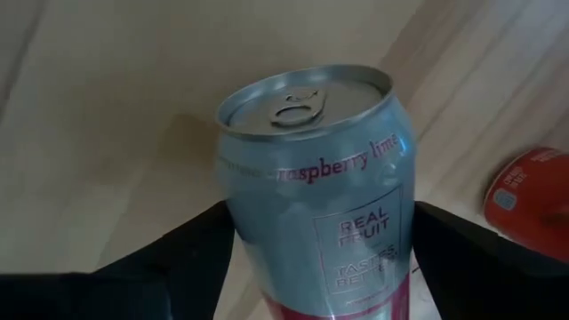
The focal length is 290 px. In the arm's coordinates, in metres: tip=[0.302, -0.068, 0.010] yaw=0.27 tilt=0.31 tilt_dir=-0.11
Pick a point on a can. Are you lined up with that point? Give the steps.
Can: pixel (321, 186)
Going straight down, the gripper lands at: (314, 210)
Error right in the image ≈ -0.011 m, after correcting for the viewing angle (in raw pixels, the point is right of the landing spot)
Error up in the image ≈ 0.029 m
Image right, in the arm's axes = (cos(yaw), sin(yaw)) = (cos(0.27), sin(0.27)) = (0.964, 0.267)
Image up, in the arm's axes = (-sin(yaw), cos(yaw)) = (-0.267, 0.964)
Move = error right × image right + error up × image up = -0.011 × (0.964, 0.267) + 0.029 × (-0.267, 0.964) = (-0.018, 0.025) m
Target = tip + move = (0.302, -0.068) + (-0.018, 0.025) = (0.284, -0.043) m
Distance to move = √((-0.018)² + 0.025²) = 0.031 m
Lined up (within 0.02 m)? 0.031 ≥ 0.02, so no
